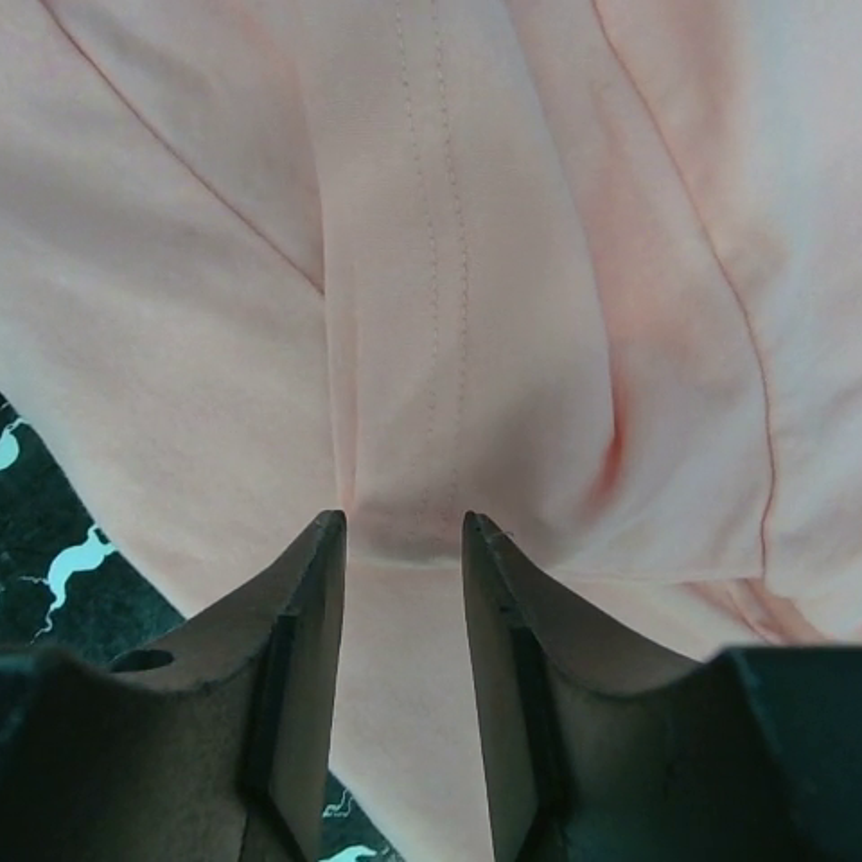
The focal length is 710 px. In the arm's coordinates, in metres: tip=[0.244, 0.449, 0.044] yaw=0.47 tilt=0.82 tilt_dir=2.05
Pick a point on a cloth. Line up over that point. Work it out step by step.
Cloth: pixel (607, 277)
Going straight down, the gripper lands at: (402, 523)
Offset right in the picture ≈ 0.048 m
Offset up in the picture ≈ 0.055 m
Picture right, in the arm's axes = (cos(yaw), sin(yaw)) = (cos(0.47), sin(0.47)) = (0.892, 0.453)
Picture up, in the arm's axes = (-sin(yaw), cos(yaw)) = (-0.453, 0.892)
Move = offset right × picture right + offset up × picture up = 0.048 × (0.892, 0.453) + 0.055 × (-0.453, 0.892) = (0.018, 0.071) m
Target = tip + move = (0.244, 0.449) + (0.018, 0.071) = (0.262, 0.520) m
Length of the move = √(0.018² + 0.071²) = 0.073 m
Lined up before moving (within 0.02 m)? 0.073 ≥ 0.02, so no
